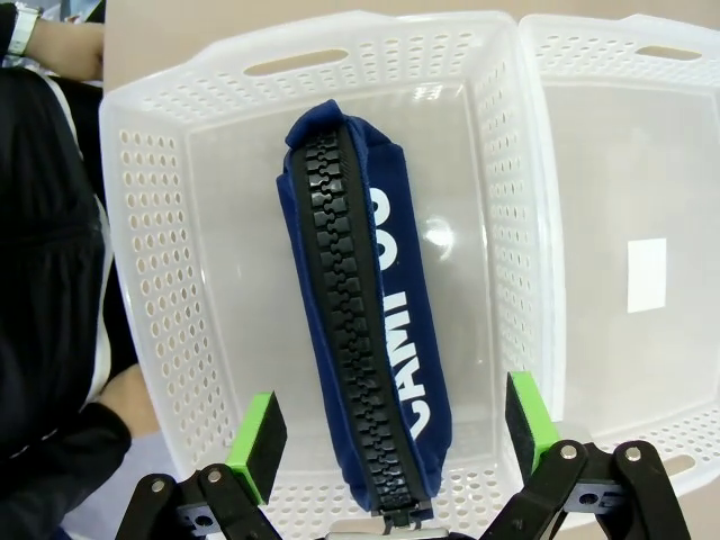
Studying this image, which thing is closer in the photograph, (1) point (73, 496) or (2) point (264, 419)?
(2) point (264, 419)

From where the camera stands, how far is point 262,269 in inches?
9.94

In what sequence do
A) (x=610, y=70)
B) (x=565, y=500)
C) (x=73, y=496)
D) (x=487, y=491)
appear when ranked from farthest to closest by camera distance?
(x=73, y=496)
(x=487, y=491)
(x=610, y=70)
(x=565, y=500)

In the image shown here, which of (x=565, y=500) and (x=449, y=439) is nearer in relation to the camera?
(x=565, y=500)

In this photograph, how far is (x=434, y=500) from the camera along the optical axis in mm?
241

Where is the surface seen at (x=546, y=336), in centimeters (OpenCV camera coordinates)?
(8.6, 2.8, 17.7)

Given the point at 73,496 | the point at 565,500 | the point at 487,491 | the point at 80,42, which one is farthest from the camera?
the point at 80,42

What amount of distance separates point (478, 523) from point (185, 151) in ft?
0.983

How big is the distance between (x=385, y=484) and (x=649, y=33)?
0.879ft

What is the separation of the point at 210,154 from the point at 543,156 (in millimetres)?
193

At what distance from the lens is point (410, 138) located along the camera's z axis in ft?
0.767

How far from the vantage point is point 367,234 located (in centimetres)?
16.4

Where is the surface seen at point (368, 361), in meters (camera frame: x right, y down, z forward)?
(0.003, 0.035, 0.167)

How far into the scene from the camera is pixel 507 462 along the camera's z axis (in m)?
0.252

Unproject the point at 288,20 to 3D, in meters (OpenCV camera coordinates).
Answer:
(-0.047, -0.164, 0.224)

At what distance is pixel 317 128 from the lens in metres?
0.167

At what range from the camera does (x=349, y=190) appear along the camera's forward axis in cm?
16.3

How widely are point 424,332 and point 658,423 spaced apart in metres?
0.216

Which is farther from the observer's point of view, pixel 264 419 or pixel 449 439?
pixel 449 439

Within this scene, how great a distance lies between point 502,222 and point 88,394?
380mm

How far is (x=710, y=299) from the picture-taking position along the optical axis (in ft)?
0.774

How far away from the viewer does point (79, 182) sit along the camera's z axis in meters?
0.281

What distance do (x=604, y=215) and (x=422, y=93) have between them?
0.141m
